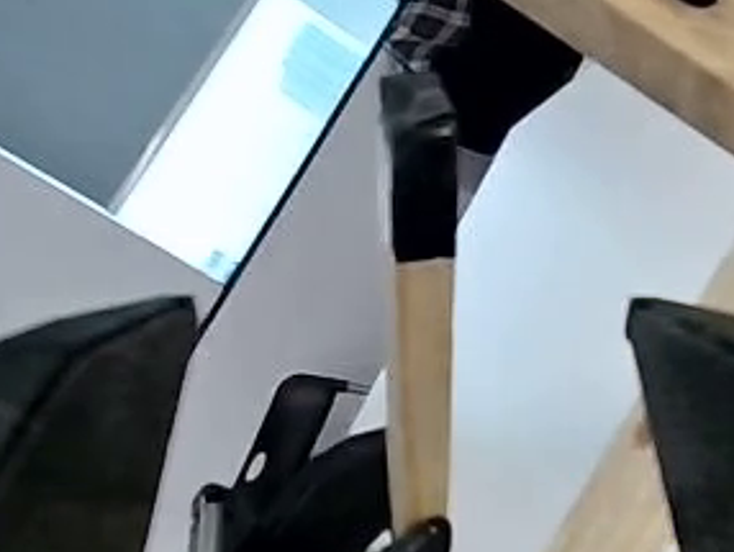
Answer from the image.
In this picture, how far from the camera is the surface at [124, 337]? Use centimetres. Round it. 8cm
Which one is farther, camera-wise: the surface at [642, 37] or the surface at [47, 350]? the surface at [642, 37]
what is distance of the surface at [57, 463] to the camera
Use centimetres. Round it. 7cm
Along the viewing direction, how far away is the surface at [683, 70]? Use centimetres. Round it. 18cm
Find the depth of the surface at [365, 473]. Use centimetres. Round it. 22cm
